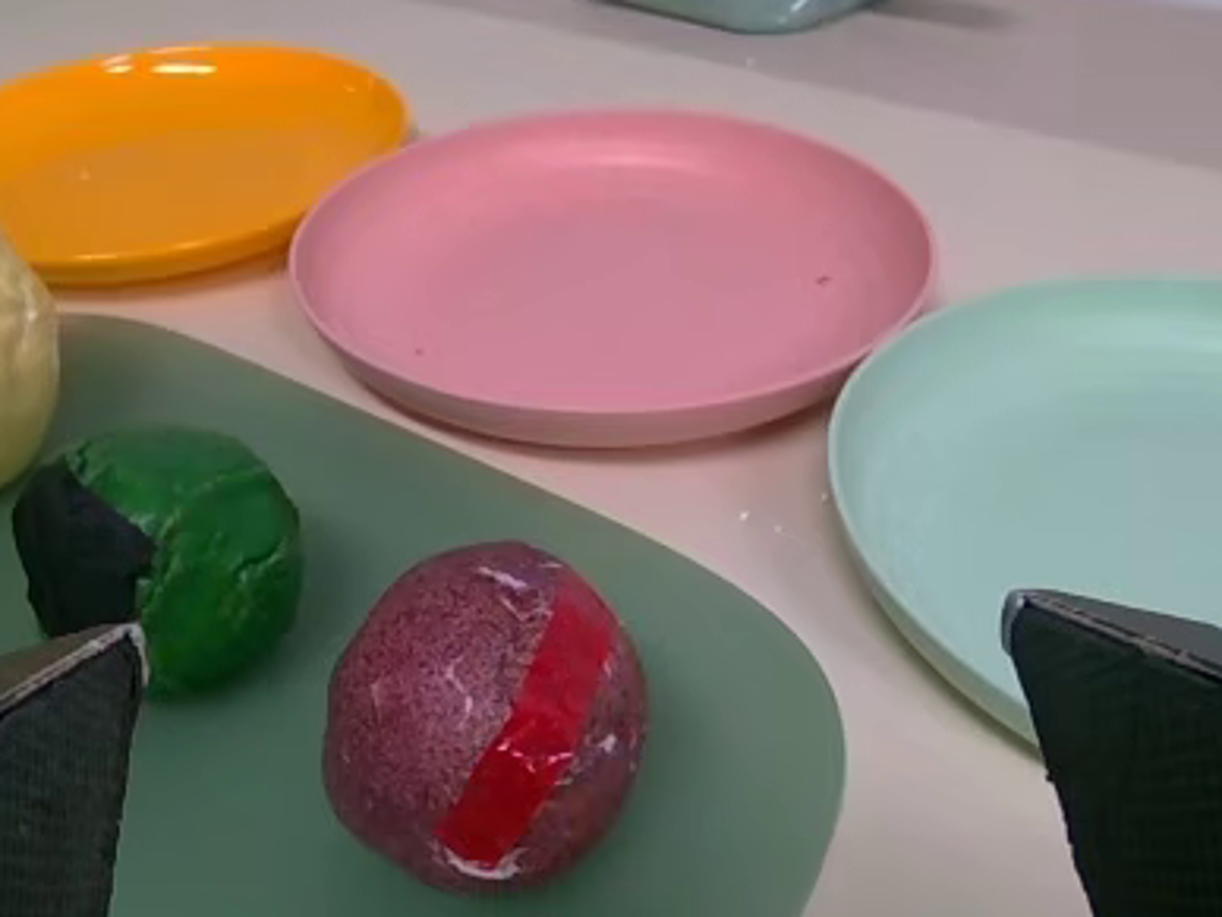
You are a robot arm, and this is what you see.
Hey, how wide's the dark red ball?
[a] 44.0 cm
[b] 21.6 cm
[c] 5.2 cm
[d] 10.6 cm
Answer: [c] 5.2 cm
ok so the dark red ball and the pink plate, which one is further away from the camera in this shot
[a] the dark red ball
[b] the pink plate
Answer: [b] the pink plate
